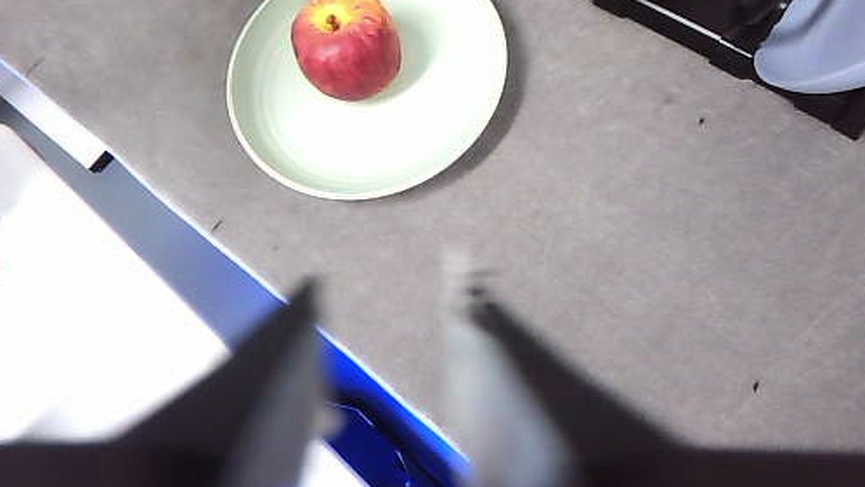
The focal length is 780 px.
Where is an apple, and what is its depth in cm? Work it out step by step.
Position in the image: (345, 38)
Opposite edges: (298, 63), (395, 25)
Apparent size = √((395 − 298)² + (63 − 25)²) = 104 px
Physical size ≈ 6.8 cm
Depth = focal length × physical size / apparent size = 780 × 6.8 / 104 = 51.0 cm
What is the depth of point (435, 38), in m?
0.565
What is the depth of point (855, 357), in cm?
43.3
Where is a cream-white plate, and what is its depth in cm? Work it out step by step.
Position in the image: (330, 148)
Opposite edges: (227, 74), (505, 74)
Apparent size = 505 − 227 = 278 px
Physical size ≈ 19.8 cm
Depth = focal length × physical size / apparent size = 780 × 19.8 / 278 = 55.6 cm
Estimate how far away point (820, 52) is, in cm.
47.5
